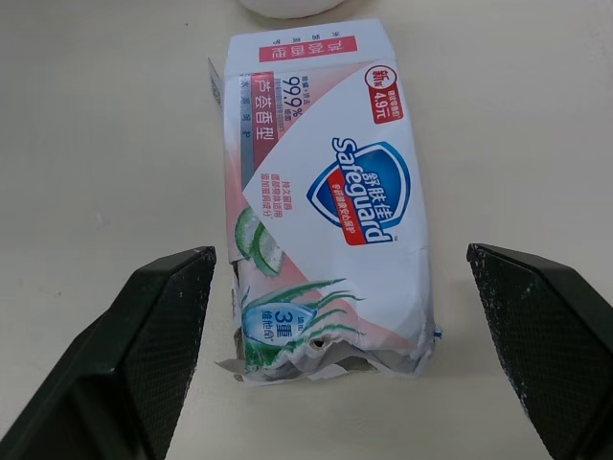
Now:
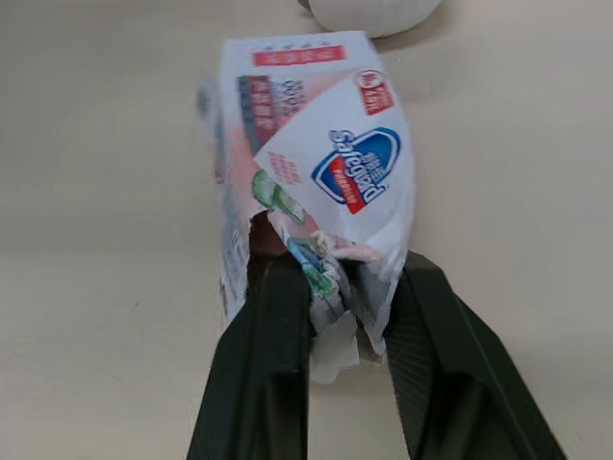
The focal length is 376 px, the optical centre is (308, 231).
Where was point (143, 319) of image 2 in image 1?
[43, 295]
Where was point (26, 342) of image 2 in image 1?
out of view
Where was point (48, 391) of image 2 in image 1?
out of view
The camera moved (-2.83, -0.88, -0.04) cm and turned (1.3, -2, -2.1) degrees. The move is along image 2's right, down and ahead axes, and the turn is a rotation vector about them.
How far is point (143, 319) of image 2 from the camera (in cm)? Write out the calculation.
In image 1: (43, 295)
Lens distortion: small
Corrected for the turn = (43, 295) rotated by (-1.3, 2, 2.1) degrees = (59, 293)
Disparity in x = 59 - 143 = -84 px
Pixels from centre = 59 - 308 = -249 px
Depth = (focal length · move right - pixels from centre · move ahead) / disparity = (376 · (-2.83) - (-249) · (-0.04)) / (-84) = (-1064.08 - 9.96) / (-84) = -1074.04 / (-84) = 12.8 cm
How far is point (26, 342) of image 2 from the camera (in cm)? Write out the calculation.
In image 1: out of view, so can't triangulate
Depth ≈ 12.6 cm
